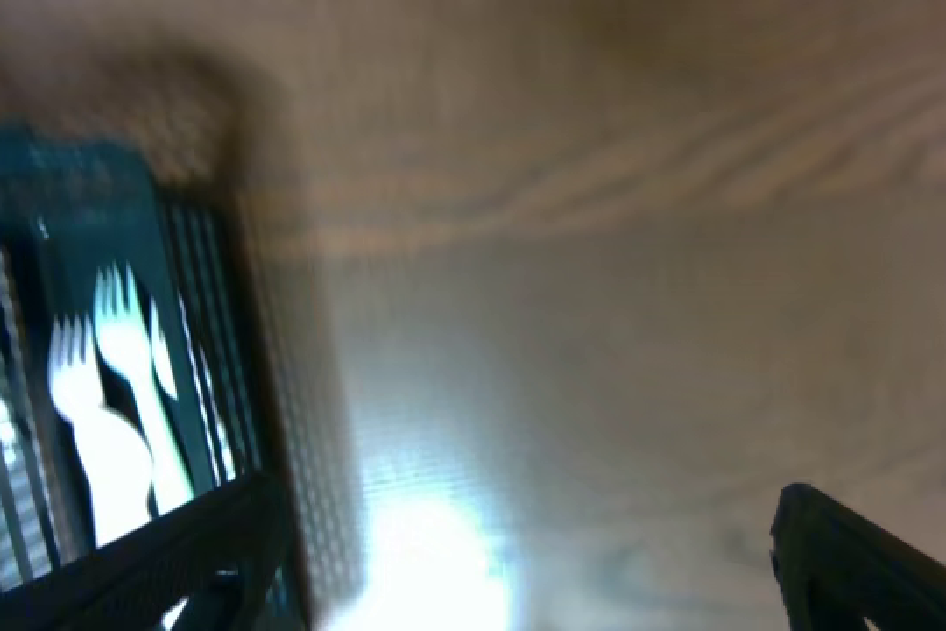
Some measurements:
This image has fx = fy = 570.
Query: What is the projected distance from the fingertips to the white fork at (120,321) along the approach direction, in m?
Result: roughly 0.190 m
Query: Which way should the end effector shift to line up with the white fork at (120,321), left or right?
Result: left
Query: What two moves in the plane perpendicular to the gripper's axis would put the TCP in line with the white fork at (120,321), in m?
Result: left 0.211 m, down 0.054 m
